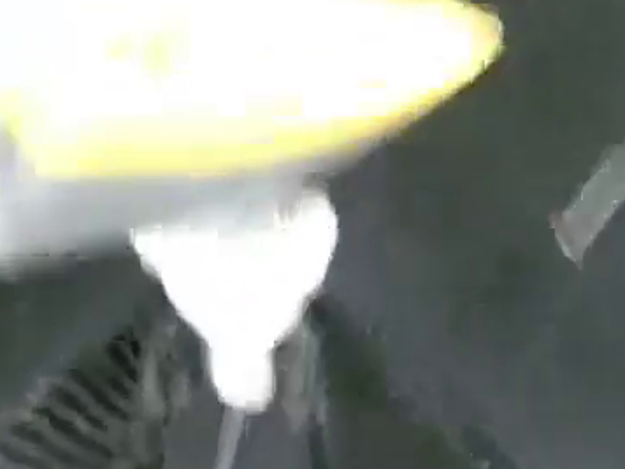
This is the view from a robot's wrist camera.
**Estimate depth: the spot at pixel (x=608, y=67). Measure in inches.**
Around 7.8 in

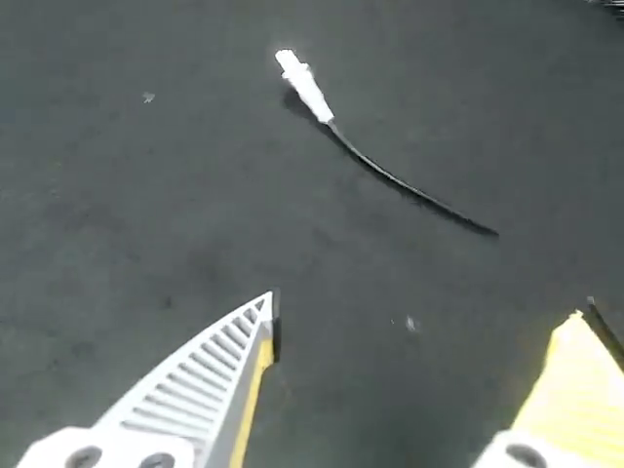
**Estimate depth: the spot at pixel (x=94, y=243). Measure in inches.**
Around 9.7 in

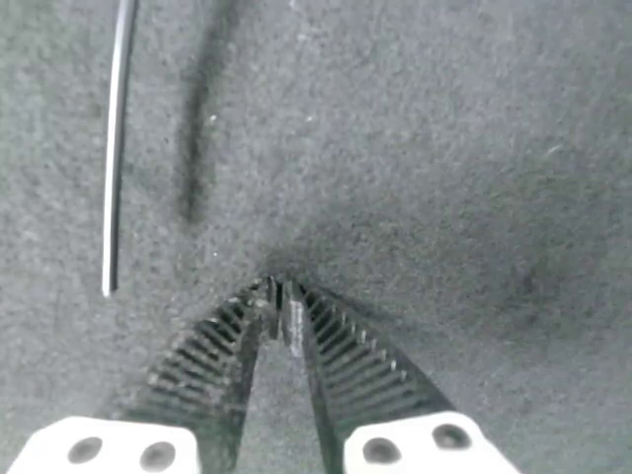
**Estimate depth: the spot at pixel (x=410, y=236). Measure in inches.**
Around 4.4 in

